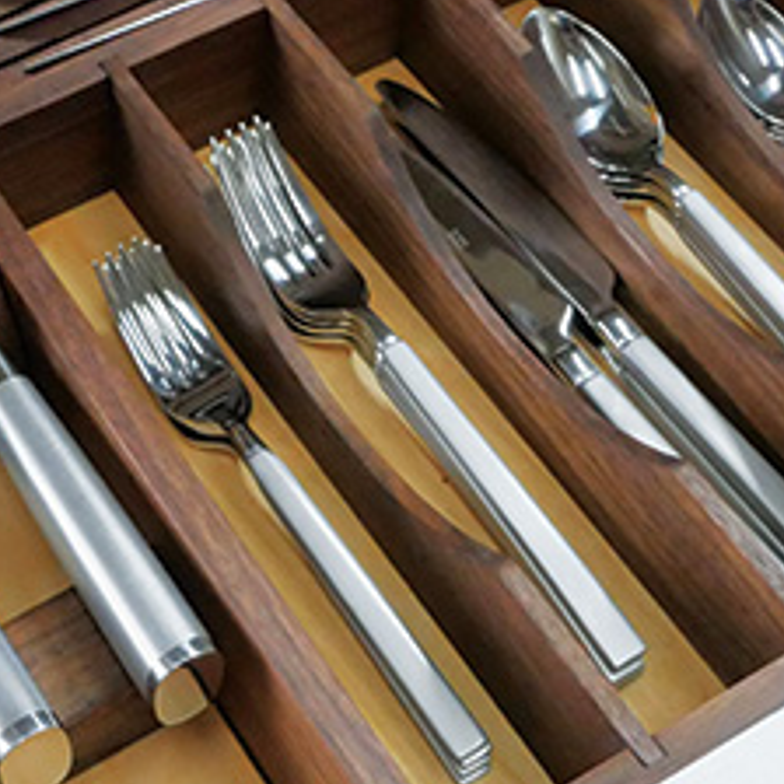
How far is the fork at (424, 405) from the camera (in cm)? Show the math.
Endpoints: (216, 136), (611, 681)
Actual size: about 25.4 cm
Size in the image = sqrt((611 - 216)^2 + (681 - 136)^2) = 673 px
Focal length: about 1910 px
Depth = focal length * actual size / size in the image = 1910 * 25.4 / 673 = 72.1 cm
